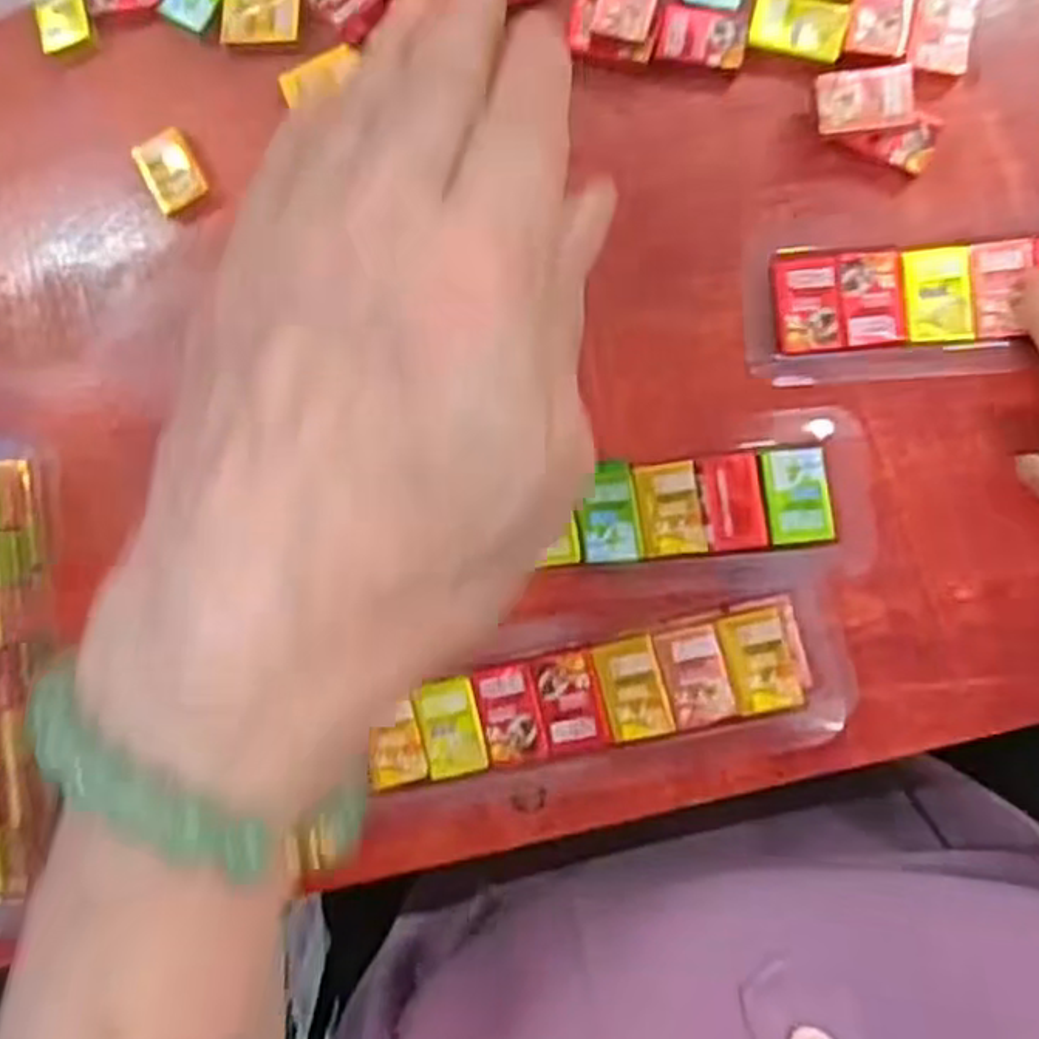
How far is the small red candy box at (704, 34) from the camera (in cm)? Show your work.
Edge pixels: (656, 32), (746, 47)
True size ≈ 2.7 cm
Size in pixels = √((746 − 656)² + (47 − 32)²) = 91 px
Focal length ≈ 940 px
Depth = focal length × true size ÷ size in pixels = 940 × 2.7 ÷ 91 = 27.9 cm
